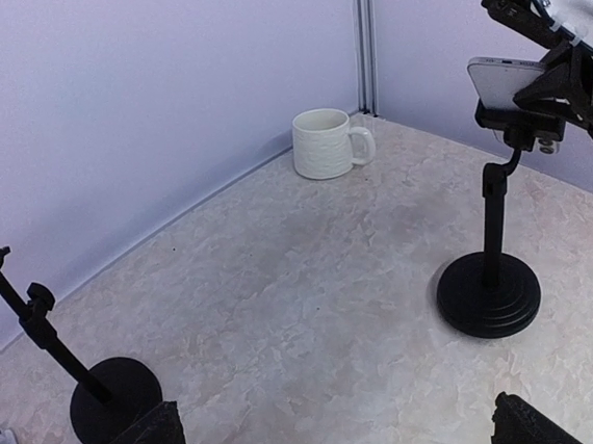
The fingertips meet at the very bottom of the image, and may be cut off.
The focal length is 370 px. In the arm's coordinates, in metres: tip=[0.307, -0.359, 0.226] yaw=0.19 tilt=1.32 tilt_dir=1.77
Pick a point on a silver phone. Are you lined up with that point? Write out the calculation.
Silver phone: pixel (506, 81)
Where the gripper would land, going straight down: below the picture
Gap right in the picture ≈ 0.137 m
Gap up in the picture ≈ 0.226 m
Picture right, in the arm's axes = (cos(yaw), sin(yaw)) = (cos(0.19), sin(0.19)) = (0.982, 0.189)
Picture up, in the arm's axes = (-sin(yaw), cos(yaw)) = (-0.189, 0.982)
Move = gap right · picture right + gap up · picture up = 0.137 · (0.982, 0.189) + 0.226 · (-0.189, 0.982) = (0.092, 0.248) m
New position = tip + move = (0.307, -0.359) + (0.092, 0.248) = (0.399, -0.111) m
Length of the move = √(0.092² + 0.248²) = 0.265 m
Lined up (within 0.02 m)? 0.265 ≥ 0.02, so no
